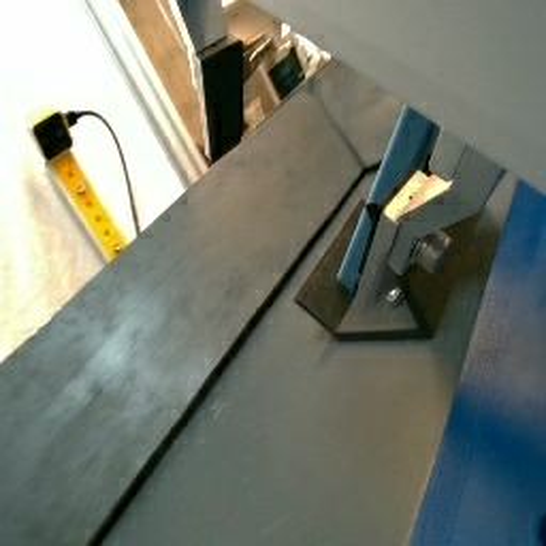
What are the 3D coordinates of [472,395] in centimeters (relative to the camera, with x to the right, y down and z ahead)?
(6.3, 2.7, 10.1)

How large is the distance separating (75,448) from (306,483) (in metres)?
0.251

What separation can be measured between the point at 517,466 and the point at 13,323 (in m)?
0.537

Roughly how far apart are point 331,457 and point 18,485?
30.0 cm

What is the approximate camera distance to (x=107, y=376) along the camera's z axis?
0.362 metres

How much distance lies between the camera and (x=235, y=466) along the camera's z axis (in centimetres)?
24.4

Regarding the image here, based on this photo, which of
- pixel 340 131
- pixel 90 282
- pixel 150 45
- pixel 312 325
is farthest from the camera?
pixel 150 45

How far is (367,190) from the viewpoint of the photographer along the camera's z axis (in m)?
0.474

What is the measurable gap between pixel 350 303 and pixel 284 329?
0.087 m

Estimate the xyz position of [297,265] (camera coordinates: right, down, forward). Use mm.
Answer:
(41, -10, 448)

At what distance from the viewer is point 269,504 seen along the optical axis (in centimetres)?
19.7

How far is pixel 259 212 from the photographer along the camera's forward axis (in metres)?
0.490

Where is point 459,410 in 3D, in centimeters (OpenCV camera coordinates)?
(5.8, 3.1, 10.0)

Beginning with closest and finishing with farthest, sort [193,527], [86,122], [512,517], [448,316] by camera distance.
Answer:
1. [512,517]
2. [448,316]
3. [193,527]
4. [86,122]

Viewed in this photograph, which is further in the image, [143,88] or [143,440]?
[143,88]

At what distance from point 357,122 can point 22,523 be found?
1.895 feet

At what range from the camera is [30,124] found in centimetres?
43.0

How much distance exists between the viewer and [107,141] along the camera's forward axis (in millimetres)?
547

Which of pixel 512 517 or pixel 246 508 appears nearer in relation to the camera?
pixel 512 517

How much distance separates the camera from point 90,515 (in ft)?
0.970

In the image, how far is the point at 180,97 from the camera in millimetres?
2991

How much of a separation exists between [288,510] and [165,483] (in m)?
0.151

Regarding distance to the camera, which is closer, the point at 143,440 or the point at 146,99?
the point at 143,440
